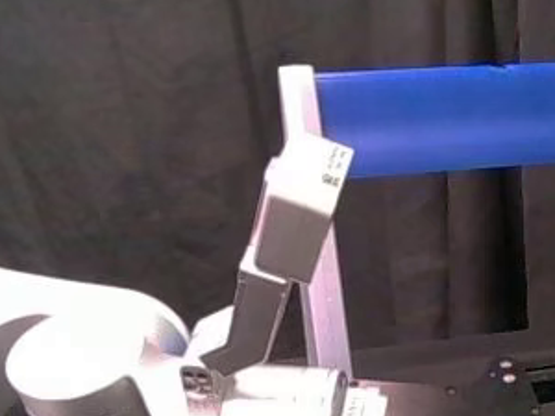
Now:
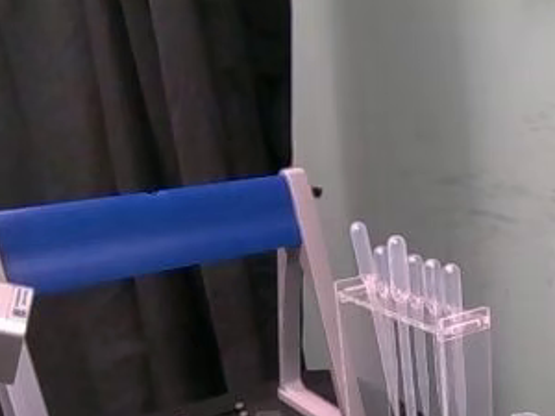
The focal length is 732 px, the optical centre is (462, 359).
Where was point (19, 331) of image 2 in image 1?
[325, 210]
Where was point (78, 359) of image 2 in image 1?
[381, 266]
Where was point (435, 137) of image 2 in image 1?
out of view
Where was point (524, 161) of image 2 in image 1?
out of view
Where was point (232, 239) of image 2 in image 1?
out of view
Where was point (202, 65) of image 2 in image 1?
out of view
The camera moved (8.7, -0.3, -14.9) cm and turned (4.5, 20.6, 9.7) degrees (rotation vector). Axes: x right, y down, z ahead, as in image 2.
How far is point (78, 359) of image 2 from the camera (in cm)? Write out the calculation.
In image 1: (381, 266)
Lens distortion: small
With the camera's turn undone = (381, 266) rotated by (-4.5, -20.6, -9.7) degrees = (81, 358)
Shift in x = 81 − 78 = 3 px, too small to triangulate
Estimated depth ≈ 112.8 cm
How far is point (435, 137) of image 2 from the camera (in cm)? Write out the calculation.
In image 1: out of view, so can't triangulate
Estimated depth ≈ 111.6 cm
